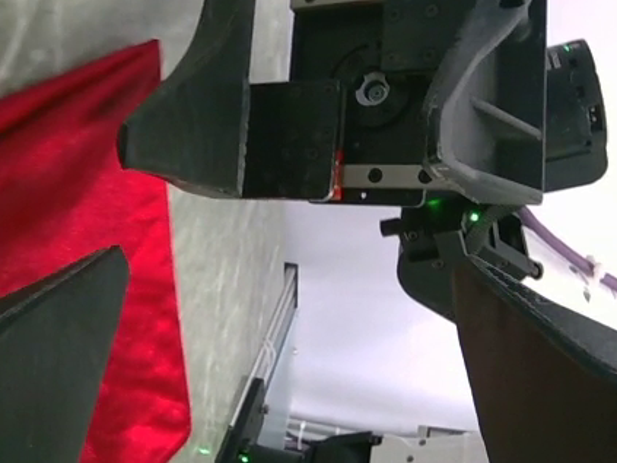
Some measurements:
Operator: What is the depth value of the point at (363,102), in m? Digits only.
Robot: 0.235
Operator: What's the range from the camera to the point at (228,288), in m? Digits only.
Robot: 0.486
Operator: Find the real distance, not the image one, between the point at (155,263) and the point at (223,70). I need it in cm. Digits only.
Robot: 13.2
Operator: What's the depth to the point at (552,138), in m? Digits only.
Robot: 0.273
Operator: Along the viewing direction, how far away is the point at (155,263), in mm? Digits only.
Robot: 309
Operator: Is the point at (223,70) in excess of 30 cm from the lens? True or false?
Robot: false
